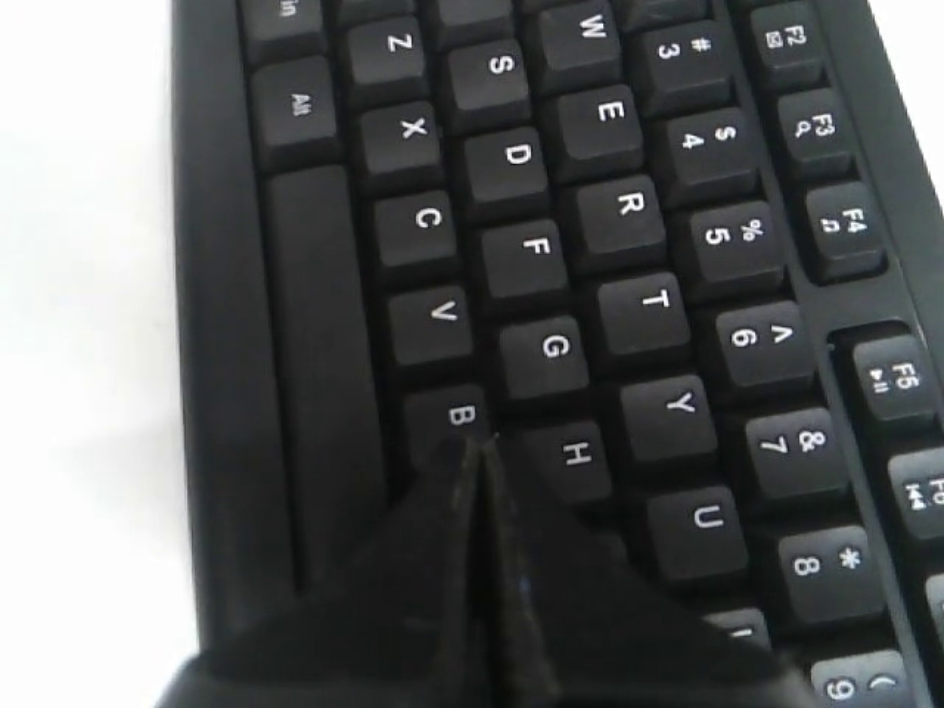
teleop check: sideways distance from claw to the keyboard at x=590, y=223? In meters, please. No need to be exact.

It's 0.02 meters right.

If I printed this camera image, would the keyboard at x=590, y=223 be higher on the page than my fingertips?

Yes.

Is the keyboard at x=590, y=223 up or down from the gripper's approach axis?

You'd move up.

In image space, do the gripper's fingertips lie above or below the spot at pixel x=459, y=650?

In the frame, the gripper's fingertips are above the spot at pixel x=459, y=650.

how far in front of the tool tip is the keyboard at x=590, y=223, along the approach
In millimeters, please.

I'd say 30 millimeters.

